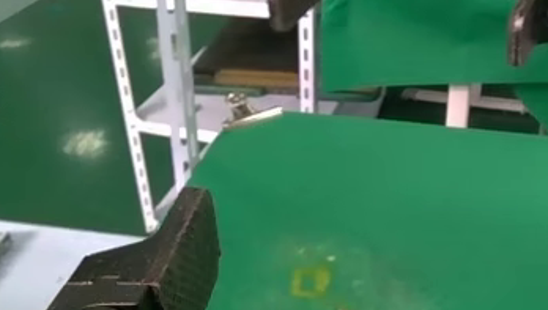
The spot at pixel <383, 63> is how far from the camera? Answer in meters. roughly 1.524 m
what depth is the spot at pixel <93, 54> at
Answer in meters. roughly 2.940 m
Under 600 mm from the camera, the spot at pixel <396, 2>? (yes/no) no
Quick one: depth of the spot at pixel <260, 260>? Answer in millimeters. roughly 627 mm
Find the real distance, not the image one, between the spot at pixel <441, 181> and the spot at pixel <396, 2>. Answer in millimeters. roughly 826 mm
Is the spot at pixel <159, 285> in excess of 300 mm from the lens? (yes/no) no
